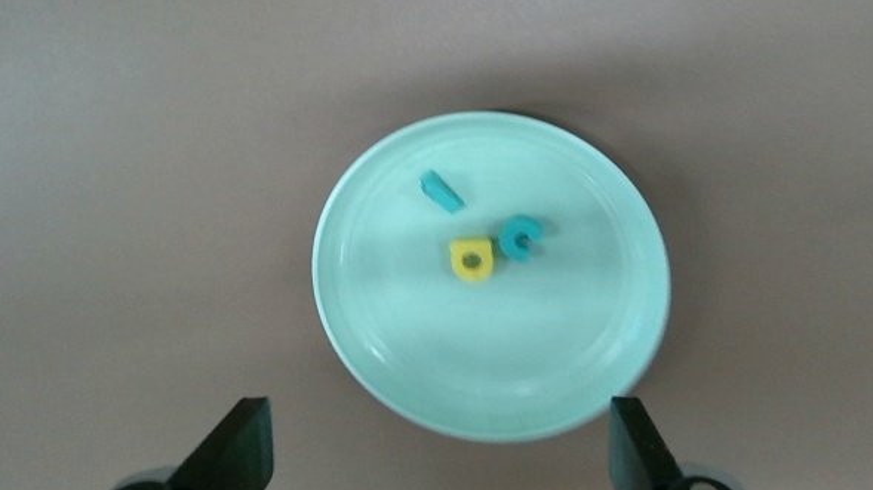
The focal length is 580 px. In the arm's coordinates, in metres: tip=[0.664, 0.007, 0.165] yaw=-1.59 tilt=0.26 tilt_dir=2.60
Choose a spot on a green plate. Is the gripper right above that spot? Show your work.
Green plate: at (515, 356)
Going straight down, the gripper lands at: (498, 213)
Offset right in the picture ≈ 0.010 m
Offset up in the picture ≈ -0.090 m
Picture right, in the arm's axes = (cos(yaw), sin(yaw)) = (cos(-1.59), sin(-1.59)) = (-0.019, -1.000)
Picture up, in the arm's axes = (-sin(yaw), cos(yaw)) = (1.000, -0.019)
Move = offset right · picture right + offset up · picture up = 0.010 · (-0.019, -1.000) + (-0.090) · (1.000, -0.019) = (-0.090, -0.008) m
Target = tip + move = (0.664, 0.007) + (-0.090, -0.008) = (0.574, -0.001) m
Distance to move = √((-0.090)² + (-0.008)²) = 0.090 m
Lined up (within 0.02 m)? 0.090 ≥ 0.02, so no
